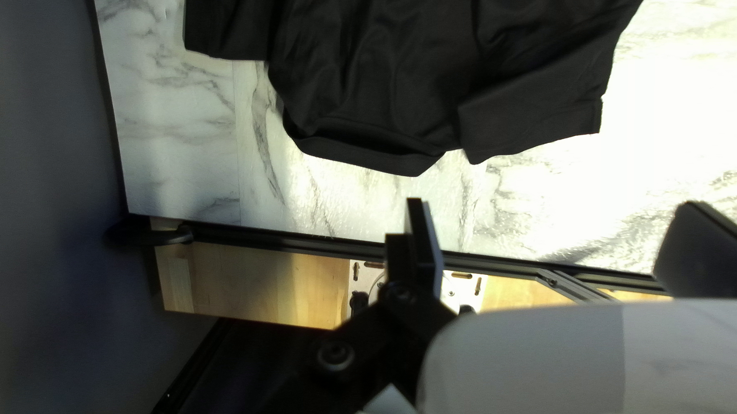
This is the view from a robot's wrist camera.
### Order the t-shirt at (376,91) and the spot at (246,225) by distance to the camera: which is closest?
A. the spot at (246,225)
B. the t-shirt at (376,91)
B. the t-shirt at (376,91)

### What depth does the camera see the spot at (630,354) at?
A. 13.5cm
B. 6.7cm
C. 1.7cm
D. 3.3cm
B. 6.7cm

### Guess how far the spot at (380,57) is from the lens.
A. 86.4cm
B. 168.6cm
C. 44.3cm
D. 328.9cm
C. 44.3cm

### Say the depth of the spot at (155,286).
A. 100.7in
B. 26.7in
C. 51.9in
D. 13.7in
B. 26.7in

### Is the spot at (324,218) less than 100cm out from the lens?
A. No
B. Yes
B. Yes

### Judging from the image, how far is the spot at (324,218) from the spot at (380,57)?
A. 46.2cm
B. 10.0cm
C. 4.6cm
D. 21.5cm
D. 21.5cm

